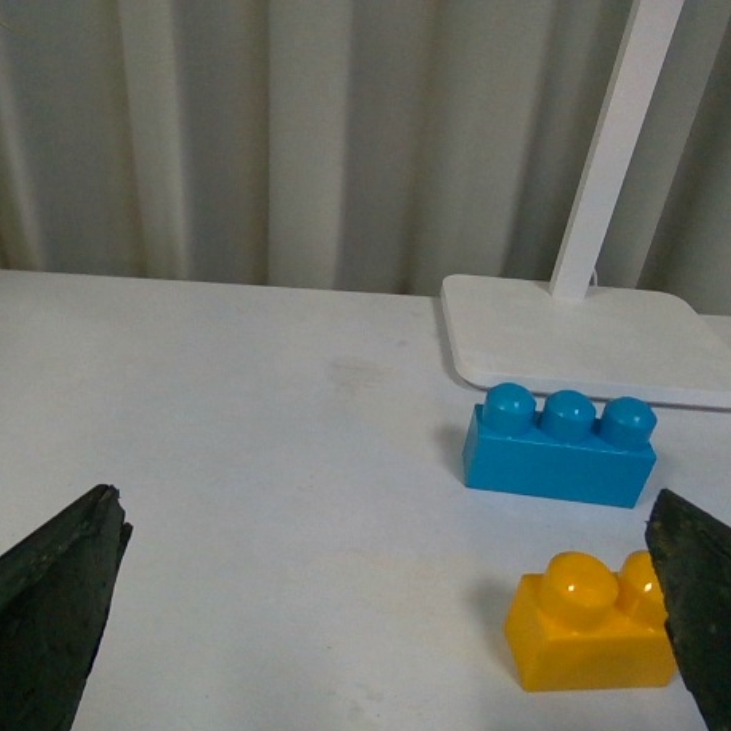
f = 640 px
alignment offset from the tool axis to the yellow block: Right by 0.09 m and down by 0.13 m
end effector tip to the blue brick seen at (x=559, y=453) distance: 0.27 m
